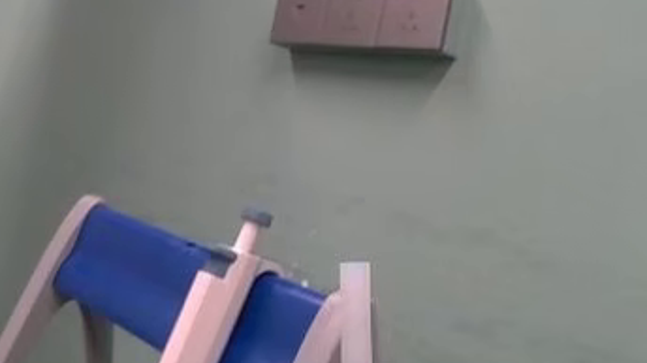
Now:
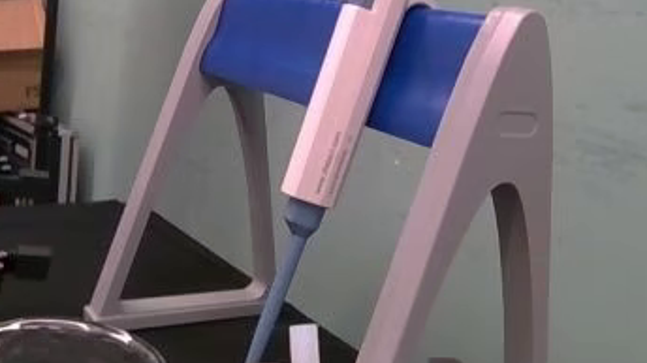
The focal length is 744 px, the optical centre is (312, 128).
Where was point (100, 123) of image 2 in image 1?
out of view
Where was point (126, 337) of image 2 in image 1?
out of view
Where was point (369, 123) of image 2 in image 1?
out of view
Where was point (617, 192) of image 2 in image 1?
out of view
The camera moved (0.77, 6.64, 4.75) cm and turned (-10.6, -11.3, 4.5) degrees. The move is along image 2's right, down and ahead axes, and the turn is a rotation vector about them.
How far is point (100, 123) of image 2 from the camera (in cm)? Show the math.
Match in image 1: out of view, so can't triangulate
Depth by eye ≈ 171.7 cm
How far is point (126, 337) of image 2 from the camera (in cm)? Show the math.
Match in image 1: out of view, so can't triangulate
Depth by eye ≈ 30.0 cm
